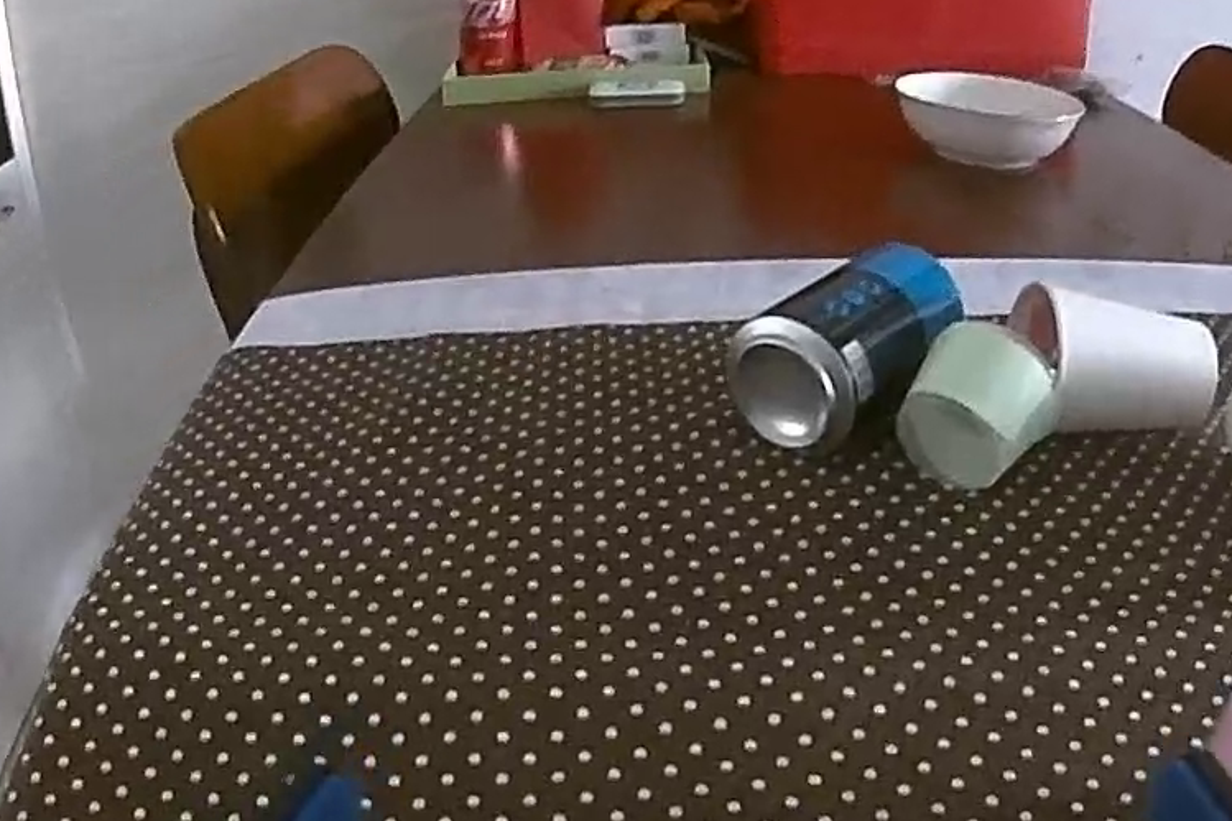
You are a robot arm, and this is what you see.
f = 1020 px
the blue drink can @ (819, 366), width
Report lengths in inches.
2.6
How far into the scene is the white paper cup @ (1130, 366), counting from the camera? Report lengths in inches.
17.1
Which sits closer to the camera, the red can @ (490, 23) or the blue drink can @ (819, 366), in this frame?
blue drink can
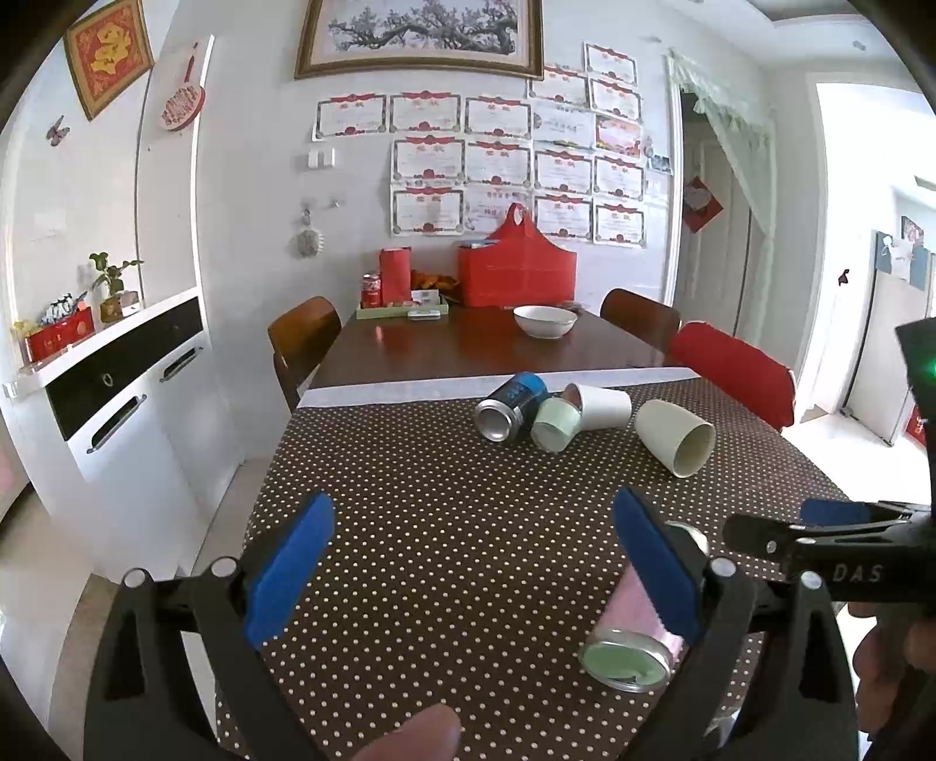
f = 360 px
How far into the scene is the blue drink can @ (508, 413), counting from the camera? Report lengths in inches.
18.1
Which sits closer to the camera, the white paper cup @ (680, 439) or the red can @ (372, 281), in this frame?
white paper cup
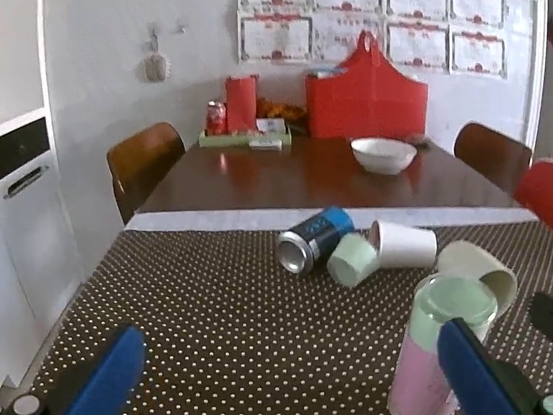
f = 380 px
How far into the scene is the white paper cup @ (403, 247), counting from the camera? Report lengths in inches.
20.4
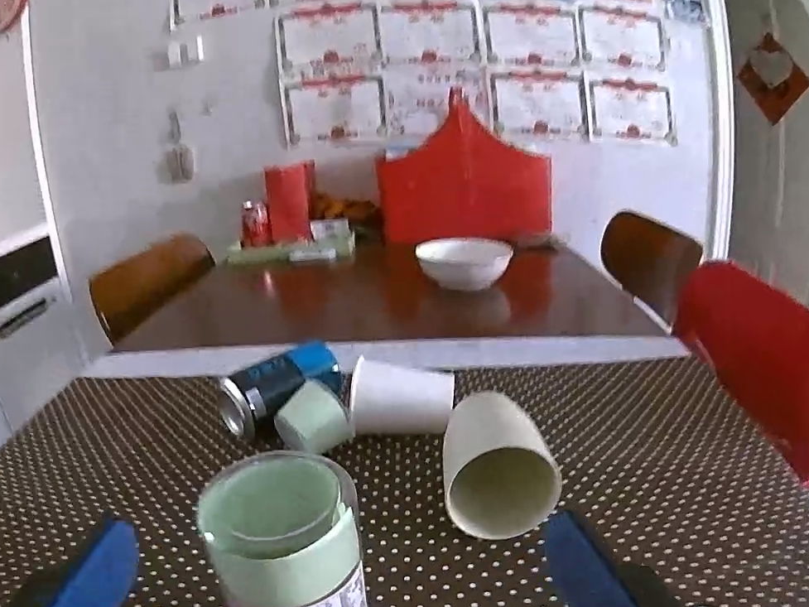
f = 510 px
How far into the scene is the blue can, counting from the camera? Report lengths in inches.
18.6
